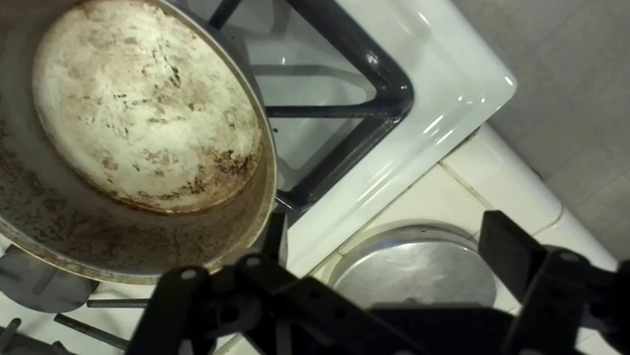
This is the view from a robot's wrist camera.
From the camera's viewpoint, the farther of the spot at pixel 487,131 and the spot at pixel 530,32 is the spot at pixel 530,32.
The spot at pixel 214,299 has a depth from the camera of 11.0 cm.
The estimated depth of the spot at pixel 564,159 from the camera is 147.3 cm.
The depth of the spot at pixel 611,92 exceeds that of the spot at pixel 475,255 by 102.8 cm.
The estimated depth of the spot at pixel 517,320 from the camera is 8.0 cm.
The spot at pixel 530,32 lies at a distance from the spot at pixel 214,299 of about 142.4 cm.
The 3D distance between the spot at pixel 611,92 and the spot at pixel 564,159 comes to 28.9 cm.
